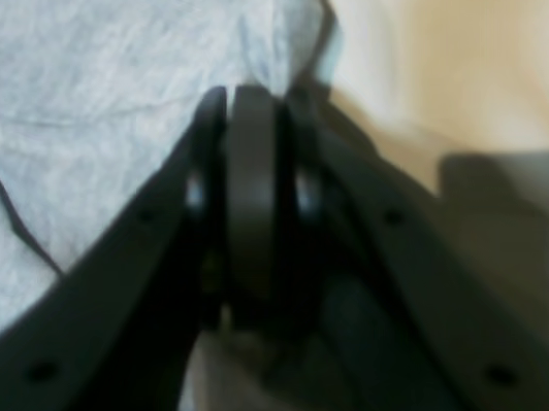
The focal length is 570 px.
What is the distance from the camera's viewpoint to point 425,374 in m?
0.06

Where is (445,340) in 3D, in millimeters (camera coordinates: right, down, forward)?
(19, 15, 62)

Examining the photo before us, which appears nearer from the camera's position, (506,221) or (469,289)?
(469,289)

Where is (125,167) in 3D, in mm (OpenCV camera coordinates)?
(-36, -9, 137)

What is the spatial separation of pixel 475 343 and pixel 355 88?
0.240 feet

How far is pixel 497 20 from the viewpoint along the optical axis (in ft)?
0.35

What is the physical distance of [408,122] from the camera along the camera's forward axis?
12.1cm

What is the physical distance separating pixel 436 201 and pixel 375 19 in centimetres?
4.1

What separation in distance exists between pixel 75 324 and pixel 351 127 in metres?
0.08

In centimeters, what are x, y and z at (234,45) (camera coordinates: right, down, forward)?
(-0.9, -3.5, 12.0)

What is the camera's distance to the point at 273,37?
11.7 cm

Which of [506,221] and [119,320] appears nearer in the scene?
[119,320]

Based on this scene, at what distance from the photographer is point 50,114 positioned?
0.15 m

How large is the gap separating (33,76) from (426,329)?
0.420 feet

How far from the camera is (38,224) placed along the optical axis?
0.15 meters

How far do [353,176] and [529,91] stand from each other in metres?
0.04

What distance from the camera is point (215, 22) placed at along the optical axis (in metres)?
0.12

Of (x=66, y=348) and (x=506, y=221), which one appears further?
(x=506, y=221)

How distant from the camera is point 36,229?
0.15 metres

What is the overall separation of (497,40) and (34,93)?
0.12m

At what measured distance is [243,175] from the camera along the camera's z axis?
9.1 centimetres
